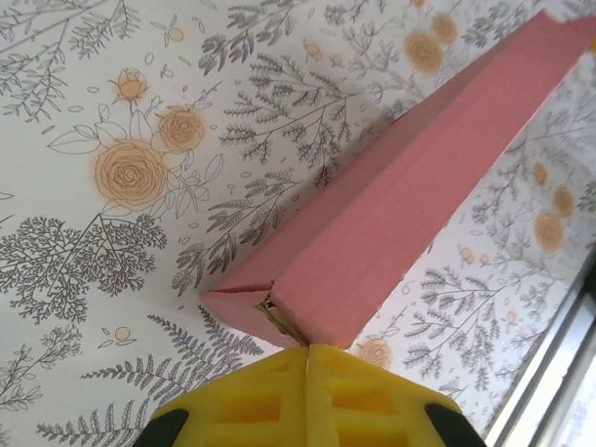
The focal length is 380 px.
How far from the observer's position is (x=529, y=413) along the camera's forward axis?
309 mm

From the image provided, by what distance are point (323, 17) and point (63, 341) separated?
28.1 cm

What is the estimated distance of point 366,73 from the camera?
30.1cm

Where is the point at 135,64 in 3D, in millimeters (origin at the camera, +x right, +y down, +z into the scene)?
(-101, -98, 234)

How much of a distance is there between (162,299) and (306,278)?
13.4cm

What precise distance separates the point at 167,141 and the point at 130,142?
2.1cm

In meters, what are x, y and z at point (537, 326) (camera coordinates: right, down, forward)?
(0.211, 0.090, 0.329)

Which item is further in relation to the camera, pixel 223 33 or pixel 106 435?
pixel 223 33

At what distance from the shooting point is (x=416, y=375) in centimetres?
27.5

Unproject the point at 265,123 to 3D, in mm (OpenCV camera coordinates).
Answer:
(-22, -69, 261)

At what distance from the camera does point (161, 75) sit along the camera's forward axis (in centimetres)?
23.9

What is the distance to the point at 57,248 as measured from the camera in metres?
0.203

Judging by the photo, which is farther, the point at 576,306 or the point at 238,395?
the point at 576,306

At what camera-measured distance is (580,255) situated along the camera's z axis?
0.366m

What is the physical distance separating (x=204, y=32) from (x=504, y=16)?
30.9 centimetres

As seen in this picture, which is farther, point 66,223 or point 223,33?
point 223,33

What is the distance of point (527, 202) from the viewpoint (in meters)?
0.349

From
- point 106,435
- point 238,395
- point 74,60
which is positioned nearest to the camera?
point 238,395

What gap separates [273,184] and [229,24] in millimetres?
116

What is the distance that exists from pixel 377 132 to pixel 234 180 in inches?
4.78

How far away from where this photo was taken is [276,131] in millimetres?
263

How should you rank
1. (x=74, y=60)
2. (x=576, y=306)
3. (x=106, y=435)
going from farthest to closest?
1. (x=576, y=306)
2. (x=74, y=60)
3. (x=106, y=435)

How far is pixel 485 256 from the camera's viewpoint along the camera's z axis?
0.318 metres
